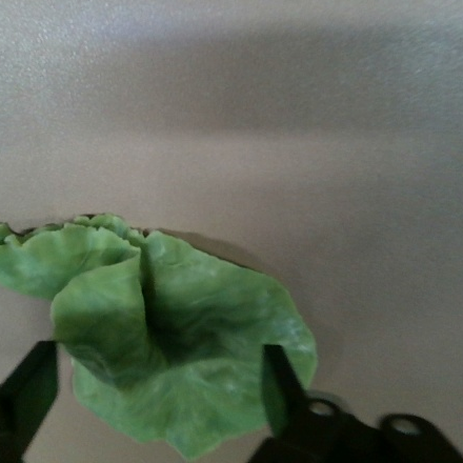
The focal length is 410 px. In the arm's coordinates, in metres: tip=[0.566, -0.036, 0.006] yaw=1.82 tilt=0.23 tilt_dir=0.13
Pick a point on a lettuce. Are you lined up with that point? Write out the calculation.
Lettuce: at (164, 323)
Spot straight below the gripper: (159, 369)
Offset right in the image ~ 0.003 m
Offset up in the image ~ 0.025 m
Image right, in the arm's axes = (cos(yaw), sin(yaw)) = (cos(1.82), sin(1.82)) = (-0.247, 0.969)
Image up, in the arm's axes = (-sin(yaw), cos(yaw)) = (-0.969, -0.247)
Move = offset right * image right + offset up * image up = 0.003 * (-0.247, 0.969) + 0.025 * (-0.969, -0.247) = (-0.025, -0.003) m
New position = tip + move = (0.566, -0.036) + (-0.025, -0.003) = (0.541, -0.039) m
Length of the move = sqrt((-0.025)**2 + (-0.003)**2) = 0.025 m
Lined up (within 0.02 m)? 0.025 >= 0.02, so no
